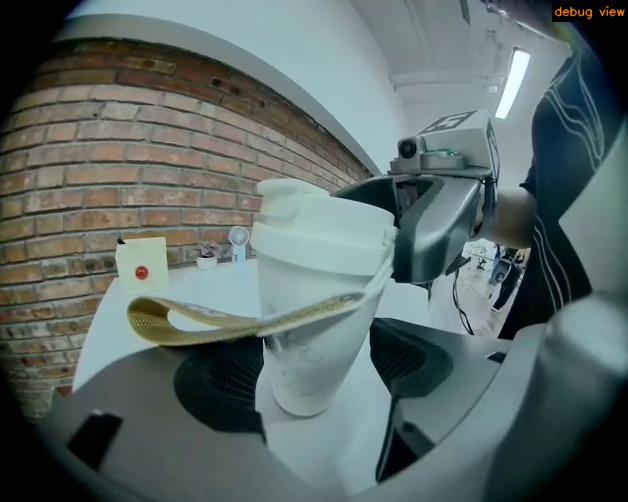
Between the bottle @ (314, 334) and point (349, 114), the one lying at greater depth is point (349, 114).
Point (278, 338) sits 64 mm from the camera.
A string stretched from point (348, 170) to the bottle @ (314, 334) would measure 1133 mm.
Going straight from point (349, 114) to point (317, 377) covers 984 mm.
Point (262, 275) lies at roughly 62 mm from the camera.
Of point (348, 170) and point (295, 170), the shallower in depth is point (295, 170).
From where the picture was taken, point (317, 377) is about 69 mm away.
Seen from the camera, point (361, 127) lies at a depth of 729 mm.
